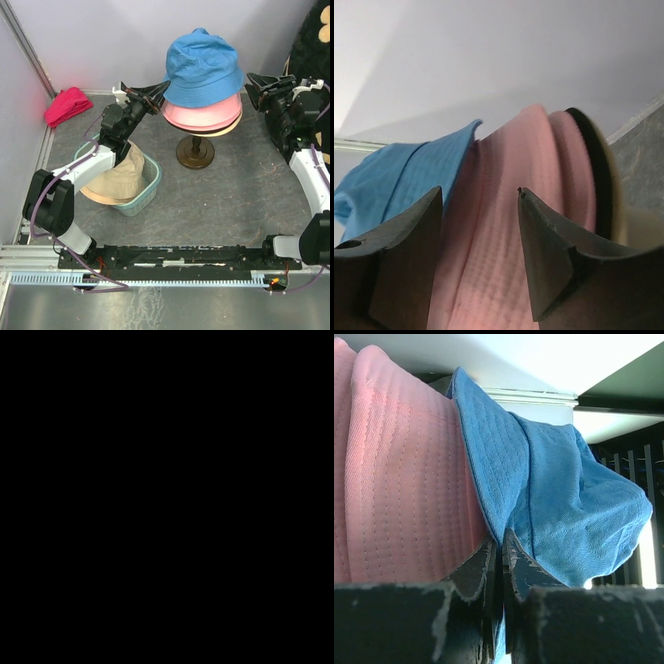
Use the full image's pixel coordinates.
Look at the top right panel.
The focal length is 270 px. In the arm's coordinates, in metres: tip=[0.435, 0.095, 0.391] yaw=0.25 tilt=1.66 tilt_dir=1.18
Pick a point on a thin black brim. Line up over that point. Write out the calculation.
Thin black brim: pixel (595, 172)
Spot straight below the gripper: (607, 213)
Gap right in the picture ≈ 0.018 m, ignoring height (the point only appears left of the landing spot because of the viewpoint)
Gap up in the picture ≈ 0.022 m
Picture right, in the arm's axes = (cos(yaw), sin(yaw)) = (cos(0.25), sin(0.25)) = (0.969, 0.247)
Picture up, in the arm's axes = (-sin(yaw), cos(yaw)) = (-0.247, 0.969)
Move = gap right · picture right + gap up · picture up = 0.018 · (0.969, 0.247) + 0.022 · (-0.247, 0.969) = (0.012, 0.026) m
Target = tip + move = (0.435, 0.095) + (0.012, 0.026) = (0.447, 0.121) m
Length of the move = √(0.012² + 0.026²) = 0.029 m
Already lined up (within 0.02 m)? 0.029 ≥ 0.02, so no
